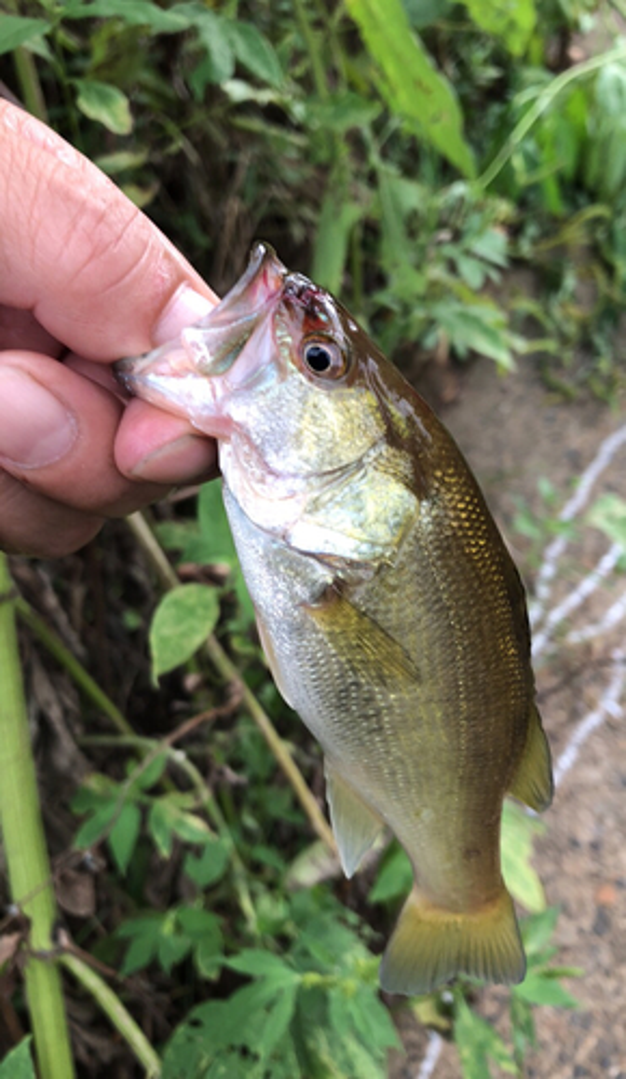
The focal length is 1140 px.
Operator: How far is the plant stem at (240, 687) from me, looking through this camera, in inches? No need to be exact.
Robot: 10 in.
